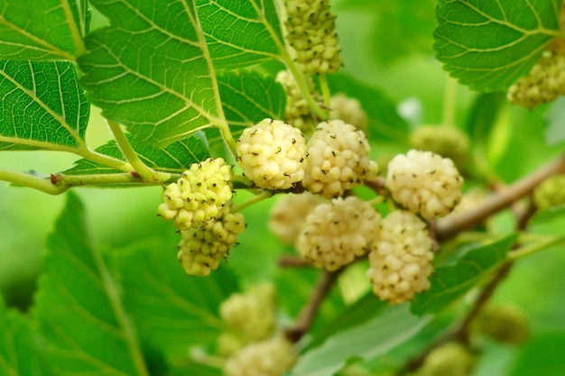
For this image, determine the depth of the unripe green mulberry at (401,258). (in cm) Reply in plain English.
Roughly 23.2 cm from the viewpoint.

For this image, determine the depth of pixel (169,250). (in cm) Reply in plain English.
Roughly 33.5 cm from the viewpoint.

For this image, determine the depth of the green leaf at (150,155). (in cm) Reply in plain English.
Roughly 22.5 cm from the viewpoint.

For this image, determine the depth of the green stem at (134,156). (in cm) Reply in plain English.
Roughly 21.6 cm from the viewpoint.

For this image, determine the depth of pixel (219,288). (in cm) Reply in plain English.
Roughly 34.0 cm from the viewpoint.

